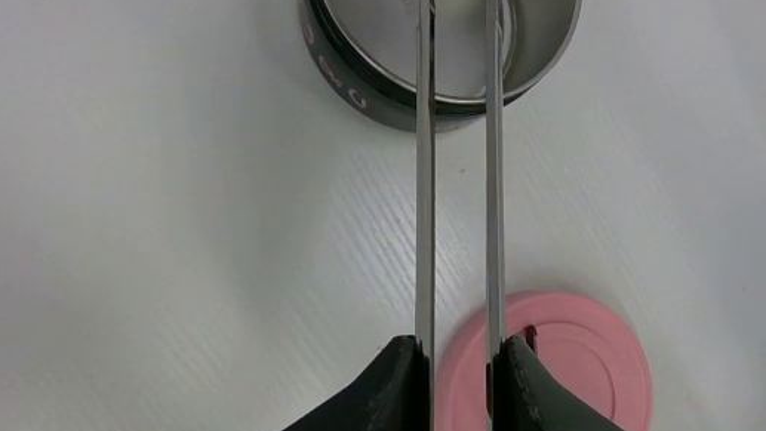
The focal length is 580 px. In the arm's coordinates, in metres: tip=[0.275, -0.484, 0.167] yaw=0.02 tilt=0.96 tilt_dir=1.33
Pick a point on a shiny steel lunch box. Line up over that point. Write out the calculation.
Shiny steel lunch box: at (535, 9)
Going straight down, the gripper lands at: (357, 326)
Gap right in the picture ~ 0.078 m
Gap up in the picture ~ 0.153 m
Picture right, in the arm's axes = (cos(yaw), sin(yaw)) = (cos(0.02), sin(0.02)) = (1.000, 0.020)
Picture up, in the arm's axes = (-sin(yaw), cos(yaw)) = (-0.020, 1.000)
Move = gap right * picture right + gap up * picture up = 0.078 * (1.000, 0.020) + 0.153 * (-0.020, 1.000) = (0.075, 0.155) m
Target = tip + move = (0.275, -0.484) + (0.075, 0.155) = (0.350, -0.329) m
Distance to move = sqrt(0.075**2 + 0.155**2) = 0.172 m
Lined up to begin with (within 0.02 m)? 0.172 >= 0.02, so no
